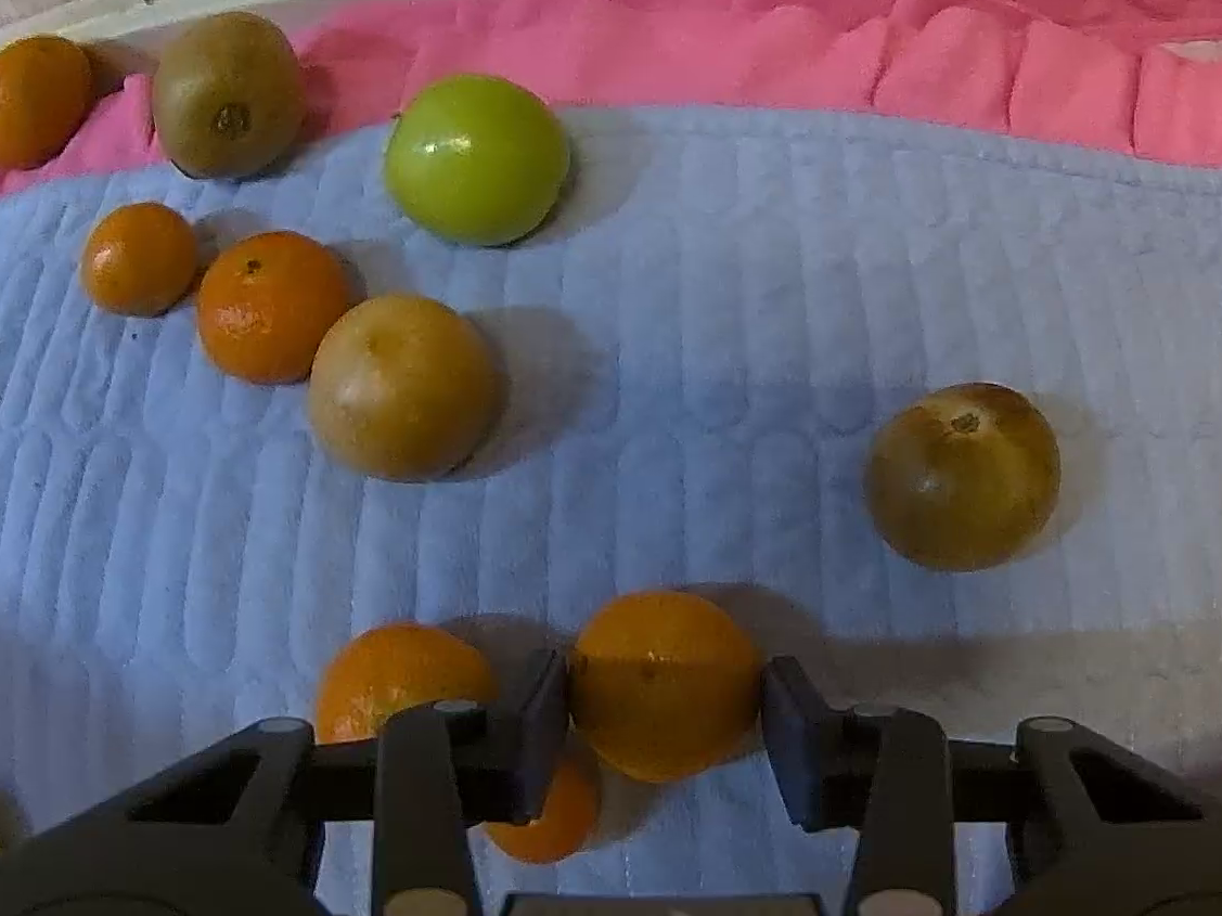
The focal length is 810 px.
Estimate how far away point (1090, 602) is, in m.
0.18
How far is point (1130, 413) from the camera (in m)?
0.20
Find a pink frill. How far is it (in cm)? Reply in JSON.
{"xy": [990, 37], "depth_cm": 21.8}
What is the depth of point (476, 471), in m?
0.19
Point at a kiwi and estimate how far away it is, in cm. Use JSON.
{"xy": [231, 91], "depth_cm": 18.8}
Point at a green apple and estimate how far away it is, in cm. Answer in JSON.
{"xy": [475, 156], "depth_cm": 18.6}
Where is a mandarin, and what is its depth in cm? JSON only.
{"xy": [665, 676], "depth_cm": 13.2}
